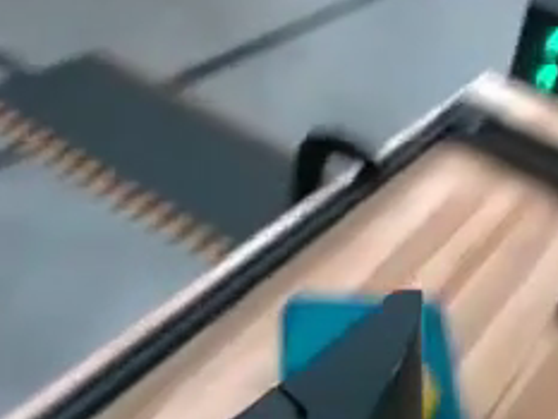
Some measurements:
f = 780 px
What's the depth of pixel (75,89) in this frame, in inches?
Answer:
101.2 inches
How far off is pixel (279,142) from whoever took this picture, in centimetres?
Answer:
241.4 centimetres
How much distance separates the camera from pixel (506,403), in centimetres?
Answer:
61.9 centimetres
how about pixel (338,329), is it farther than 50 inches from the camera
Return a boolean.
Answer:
false
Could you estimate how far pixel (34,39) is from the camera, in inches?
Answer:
109.5 inches
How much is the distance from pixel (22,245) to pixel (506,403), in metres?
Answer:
1.578 metres
